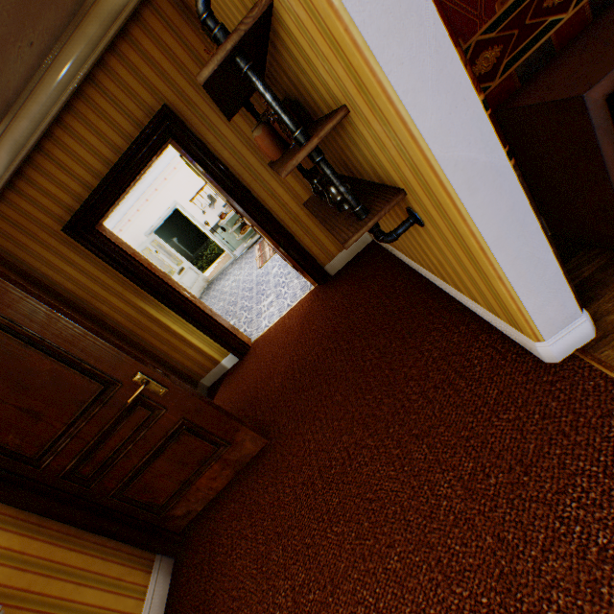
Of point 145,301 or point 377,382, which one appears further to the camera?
point 145,301

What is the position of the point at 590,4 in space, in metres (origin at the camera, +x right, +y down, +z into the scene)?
(1.37, -1.46, 1.48)

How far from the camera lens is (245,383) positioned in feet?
12.0

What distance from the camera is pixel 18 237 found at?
3.18 m

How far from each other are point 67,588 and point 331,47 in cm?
316

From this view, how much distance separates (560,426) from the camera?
1.32 meters

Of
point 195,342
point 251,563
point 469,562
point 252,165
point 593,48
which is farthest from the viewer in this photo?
point 195,342

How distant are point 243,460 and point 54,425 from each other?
1391 millimetres

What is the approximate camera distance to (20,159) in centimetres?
282

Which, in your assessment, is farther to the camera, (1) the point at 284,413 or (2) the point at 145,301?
(2) the point at 145,301

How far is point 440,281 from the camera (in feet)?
7.26

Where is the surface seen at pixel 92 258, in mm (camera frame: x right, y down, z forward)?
(-2356, -532, 3373)

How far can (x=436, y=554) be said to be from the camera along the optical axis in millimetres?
1332

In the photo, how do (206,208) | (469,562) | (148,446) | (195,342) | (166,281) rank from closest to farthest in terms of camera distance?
(469,562) → (148,446) → (166,281) → (195,342) → (206,208)

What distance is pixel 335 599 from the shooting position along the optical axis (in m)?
1.49

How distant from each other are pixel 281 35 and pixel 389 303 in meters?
2.00

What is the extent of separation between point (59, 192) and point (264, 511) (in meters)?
3.49

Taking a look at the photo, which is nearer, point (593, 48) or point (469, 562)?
point (469, 562)

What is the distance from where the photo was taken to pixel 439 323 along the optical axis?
216 centimetres

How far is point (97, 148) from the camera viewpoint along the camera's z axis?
2945 millimetres

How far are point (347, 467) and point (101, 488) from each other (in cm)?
192

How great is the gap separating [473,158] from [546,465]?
4.11 feet

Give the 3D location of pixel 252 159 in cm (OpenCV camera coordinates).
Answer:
(-56, -153, 319)
